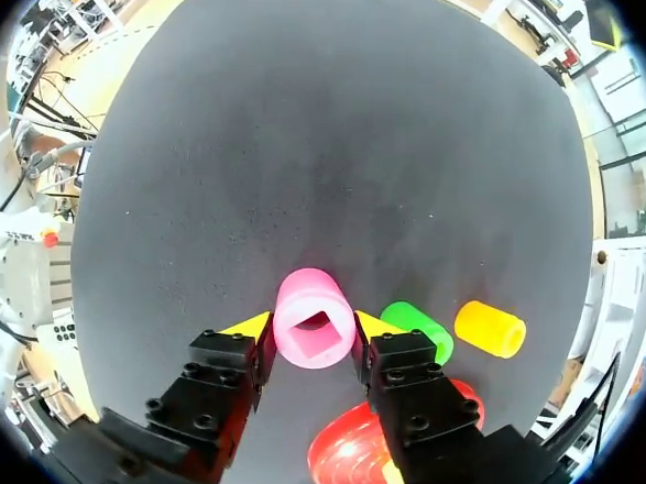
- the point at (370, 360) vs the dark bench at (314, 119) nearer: point at (370, 360)
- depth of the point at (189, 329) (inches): 5.4
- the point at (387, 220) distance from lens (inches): 5.6
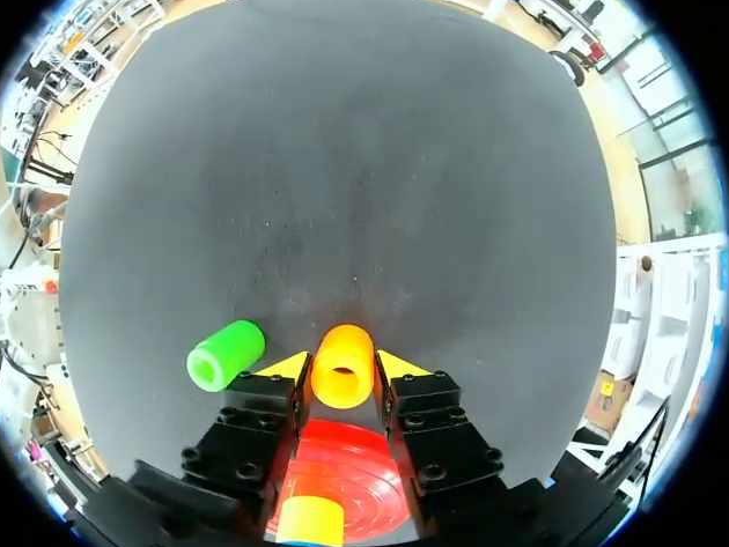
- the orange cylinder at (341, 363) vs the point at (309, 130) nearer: orange cylinder at (341, 363)
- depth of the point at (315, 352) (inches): 5.4
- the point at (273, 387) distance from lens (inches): 2.9
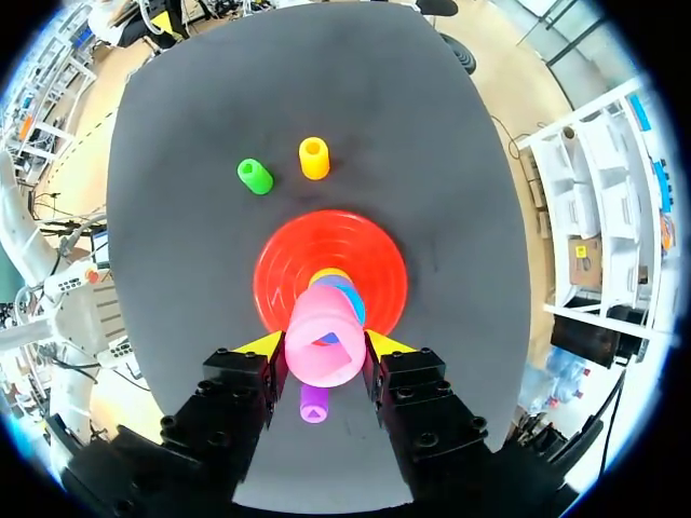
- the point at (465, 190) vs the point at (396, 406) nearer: point at (396, 406)
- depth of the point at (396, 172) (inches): 10.0
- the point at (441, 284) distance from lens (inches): 10.1
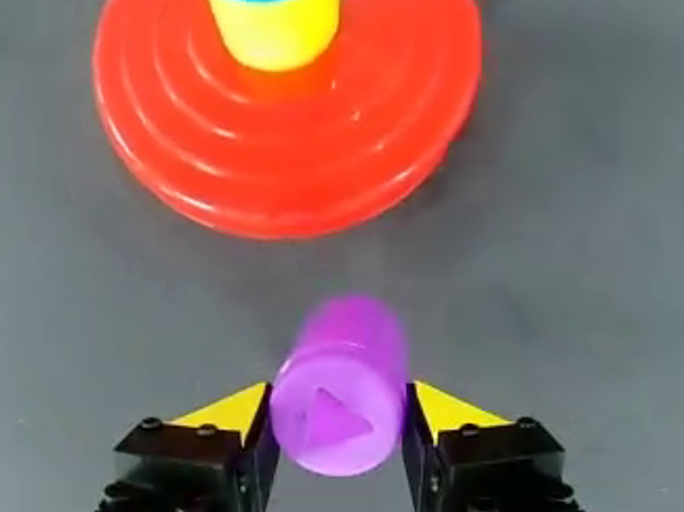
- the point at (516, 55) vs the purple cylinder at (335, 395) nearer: purple cylinder at (335, 395)
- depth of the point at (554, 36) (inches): 7.1
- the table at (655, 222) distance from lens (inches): 7.1
